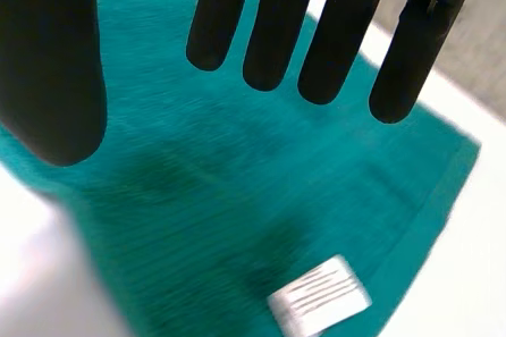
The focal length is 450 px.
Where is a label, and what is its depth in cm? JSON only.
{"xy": [318, 300], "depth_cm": 20.9}
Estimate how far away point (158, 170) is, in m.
0.238
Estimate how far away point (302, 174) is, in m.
0.283
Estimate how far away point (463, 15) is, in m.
0.564
